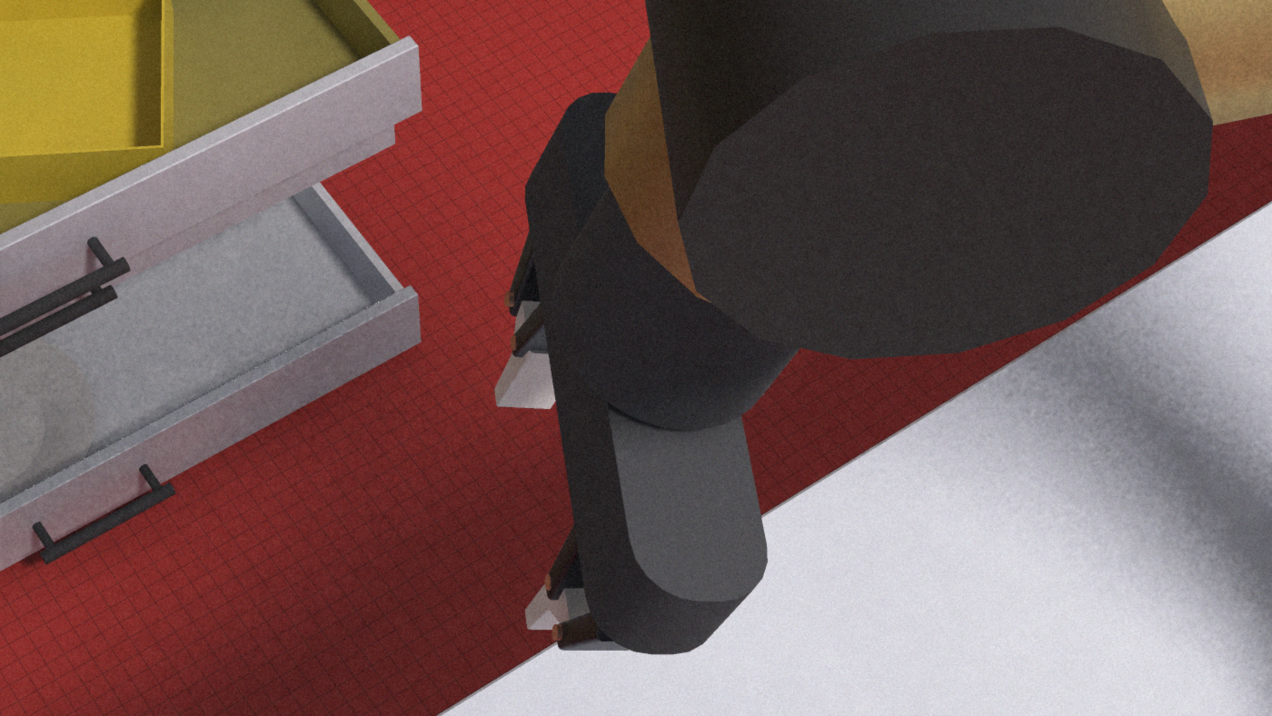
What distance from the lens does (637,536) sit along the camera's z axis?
1.790ft

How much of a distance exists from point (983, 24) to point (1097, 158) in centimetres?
4.8

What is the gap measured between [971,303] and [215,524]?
1435 millimetres

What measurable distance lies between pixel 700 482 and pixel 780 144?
0.523ft

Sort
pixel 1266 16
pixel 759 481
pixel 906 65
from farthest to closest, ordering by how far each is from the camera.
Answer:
pixel 759 481 > pixel 1266 16 > pixel 906 65

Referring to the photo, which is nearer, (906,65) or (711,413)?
(906,65)

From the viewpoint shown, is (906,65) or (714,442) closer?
(906,65)

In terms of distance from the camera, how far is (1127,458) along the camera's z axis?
108.7cm

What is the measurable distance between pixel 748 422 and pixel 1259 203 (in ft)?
1.78

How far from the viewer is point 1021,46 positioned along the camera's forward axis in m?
0.40

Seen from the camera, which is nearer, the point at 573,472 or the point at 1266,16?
the point at 1266,16

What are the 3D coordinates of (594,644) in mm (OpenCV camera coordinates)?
(-11, 76, 592)

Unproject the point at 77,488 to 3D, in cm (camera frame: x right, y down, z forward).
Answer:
(-44.3, 10.3, 177.4)

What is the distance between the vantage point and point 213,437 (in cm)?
184.2

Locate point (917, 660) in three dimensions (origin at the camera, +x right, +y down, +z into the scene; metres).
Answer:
(0.128, 0.138, 1.021)

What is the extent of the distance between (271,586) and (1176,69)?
4.801 feet

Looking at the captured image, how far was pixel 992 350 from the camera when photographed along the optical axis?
6.451 feet

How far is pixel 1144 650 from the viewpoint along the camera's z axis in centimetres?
102.9

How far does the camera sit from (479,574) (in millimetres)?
1820

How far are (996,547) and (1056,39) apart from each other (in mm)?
677

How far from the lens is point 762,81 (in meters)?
0.41

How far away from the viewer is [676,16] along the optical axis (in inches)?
17.53

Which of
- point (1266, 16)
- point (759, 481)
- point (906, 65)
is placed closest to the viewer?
point (906, 65)
